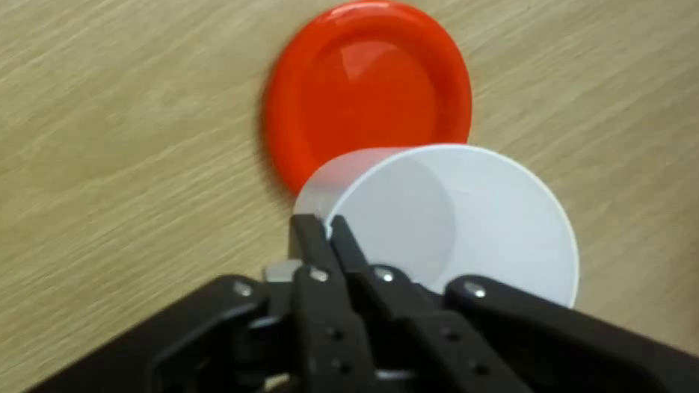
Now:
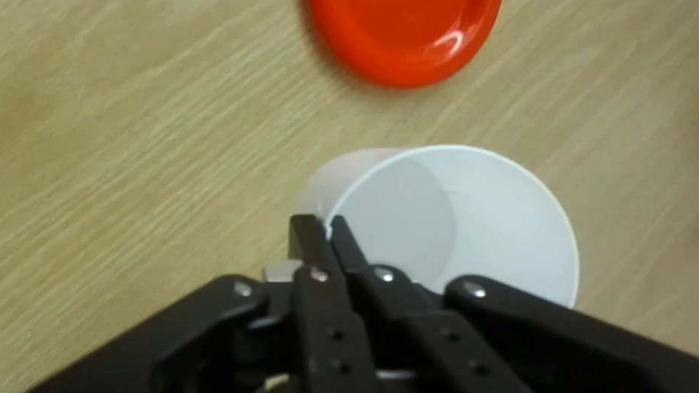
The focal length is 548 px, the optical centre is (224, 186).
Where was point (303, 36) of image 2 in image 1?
[257, 162]
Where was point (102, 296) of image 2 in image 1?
[22, 382]
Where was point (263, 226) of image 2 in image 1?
hidden
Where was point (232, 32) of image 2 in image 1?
[187, 151]
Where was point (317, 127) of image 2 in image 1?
[261, 248]
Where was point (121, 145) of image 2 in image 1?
[62, 243]
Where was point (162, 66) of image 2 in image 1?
[113, 175]
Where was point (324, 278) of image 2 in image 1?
on the gripper
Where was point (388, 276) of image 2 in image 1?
on the gripper
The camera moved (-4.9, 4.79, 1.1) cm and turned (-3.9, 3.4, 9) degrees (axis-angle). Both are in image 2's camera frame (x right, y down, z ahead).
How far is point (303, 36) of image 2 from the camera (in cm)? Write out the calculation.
Match in image 1: (257, 162)
Lens distortion: small
Without the rotation = (257, 162) rotated by (3.9, -3.4, -9) degrees = (218, 122)
Shift in y = 122 - 36 = 86 px
Pixels from centre = 122 - 186 = -64 px
Depth = (focal length * move down - pixels from centre * move ahead) / shift = (548 * 4.79 - (-64) * 1.1) / 86 = (2624.92 - (-70.4)) / 86 = 2695.32 / 86 = 31.3 cm
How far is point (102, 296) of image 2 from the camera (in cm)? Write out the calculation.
Match in image 1: (22, 382)
Lens distortion: small
Without the rotation = (22, 382) rotated by (3.9, -3.4, -9) degrees = (20, 376)
Shift in x = 20 - 102 = -82 px
Pixels from centre = 20 - 224 = -204 px
Depth = (focal length * move right - pixels from centre * move ahead) / shift = (548 * (-4.9) - (-204) * 1.1) / (-82) = (-2685.2 - (-224.4)) / (-82) = -2460.8 / (-82) = 30.0 cm
